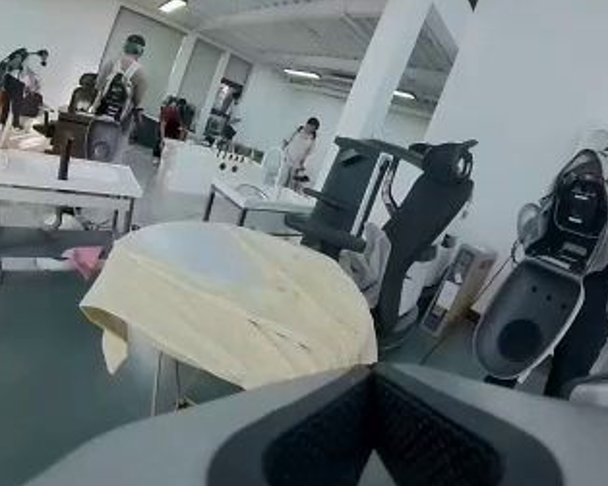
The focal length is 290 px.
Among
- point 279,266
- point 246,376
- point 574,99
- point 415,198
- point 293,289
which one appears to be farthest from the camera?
point 574,99

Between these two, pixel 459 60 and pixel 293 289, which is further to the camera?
pixel 459 60

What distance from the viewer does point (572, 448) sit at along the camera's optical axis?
35 mm

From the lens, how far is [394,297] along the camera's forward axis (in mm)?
958

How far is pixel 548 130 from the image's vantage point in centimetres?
167.8

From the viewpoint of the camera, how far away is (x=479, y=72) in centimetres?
205.1

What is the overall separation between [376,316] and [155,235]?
0.72m

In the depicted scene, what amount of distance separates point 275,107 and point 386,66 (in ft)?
13.93

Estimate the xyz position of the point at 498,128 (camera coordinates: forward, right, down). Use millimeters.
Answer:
(1974, 1589, -954)

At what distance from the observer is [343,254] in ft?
3.57

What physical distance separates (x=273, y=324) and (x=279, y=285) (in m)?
0.12

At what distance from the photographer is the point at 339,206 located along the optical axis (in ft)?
4.37

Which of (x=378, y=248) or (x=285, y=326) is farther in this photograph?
(x=378, y=248)

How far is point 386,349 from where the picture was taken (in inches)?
61.92

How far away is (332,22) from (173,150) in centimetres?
271.7

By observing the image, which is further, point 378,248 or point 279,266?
point 378,248

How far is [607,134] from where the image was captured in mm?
1274

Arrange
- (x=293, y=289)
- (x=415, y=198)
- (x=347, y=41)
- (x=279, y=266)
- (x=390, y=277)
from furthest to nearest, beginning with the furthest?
(x=347, y=41) → (x=415, y=198) → (x=390, y=277) → (x=279, y=266) → (x=293, y=289)

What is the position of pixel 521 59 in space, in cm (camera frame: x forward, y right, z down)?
(177.0, 179.5, -158.1)

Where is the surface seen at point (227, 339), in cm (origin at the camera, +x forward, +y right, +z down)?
(39.5, -10.6, 13.1)

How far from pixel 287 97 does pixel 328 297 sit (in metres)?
5.80

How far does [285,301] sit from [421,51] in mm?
3784

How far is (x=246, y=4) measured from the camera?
3583mm
